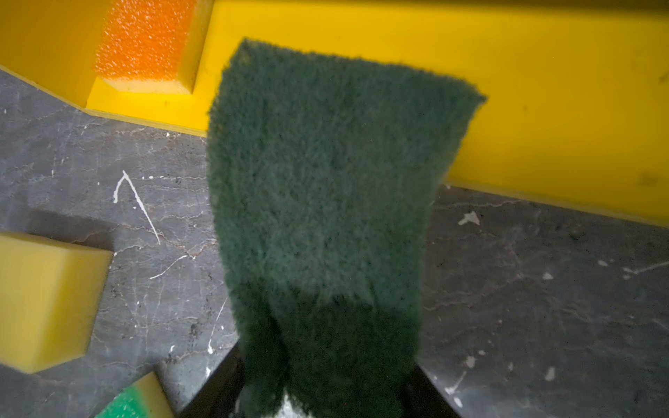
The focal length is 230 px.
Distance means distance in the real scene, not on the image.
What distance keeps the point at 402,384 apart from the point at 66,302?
0.209 m

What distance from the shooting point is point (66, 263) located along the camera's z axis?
0.497 feet

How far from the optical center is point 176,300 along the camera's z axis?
0.164 m

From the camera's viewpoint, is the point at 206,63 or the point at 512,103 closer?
the point at 512,103

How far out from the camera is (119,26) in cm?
17.2

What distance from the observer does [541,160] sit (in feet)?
0.412

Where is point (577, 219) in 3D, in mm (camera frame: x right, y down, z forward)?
(141, 5, 128)

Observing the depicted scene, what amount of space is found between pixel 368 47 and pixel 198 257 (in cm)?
17.4

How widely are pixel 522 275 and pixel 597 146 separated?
72mm

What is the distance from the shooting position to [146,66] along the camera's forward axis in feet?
0.534

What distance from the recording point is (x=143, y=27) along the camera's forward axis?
0.551 ft

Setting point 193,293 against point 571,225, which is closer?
point 571,225

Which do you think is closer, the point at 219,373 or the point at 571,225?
the point at 219,373

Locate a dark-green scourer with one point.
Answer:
(326, 181)

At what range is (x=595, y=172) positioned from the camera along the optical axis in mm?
120

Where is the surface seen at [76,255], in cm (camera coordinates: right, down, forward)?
(-16.2, 2.9, 15.6)

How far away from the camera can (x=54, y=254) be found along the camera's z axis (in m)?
0.153
